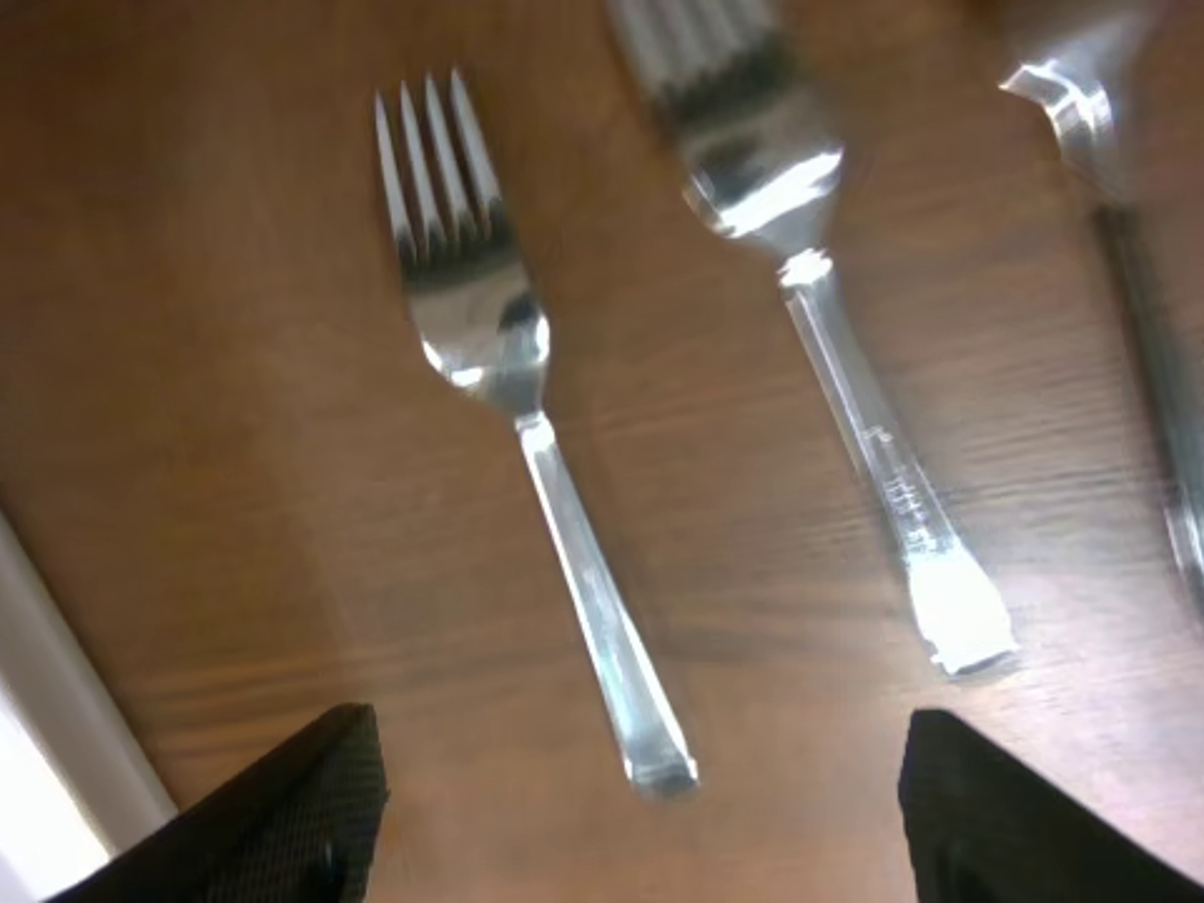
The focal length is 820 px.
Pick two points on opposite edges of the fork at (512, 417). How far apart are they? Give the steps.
Physical span ≈ 18.6 cm
Endpoints: (401, 86), (637, 788)
Apparent span = √((637 − 401)² + (788 − 86)²) = 741 px
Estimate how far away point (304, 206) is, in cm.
17.4
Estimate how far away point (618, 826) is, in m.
0.233
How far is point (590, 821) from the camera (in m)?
0.233
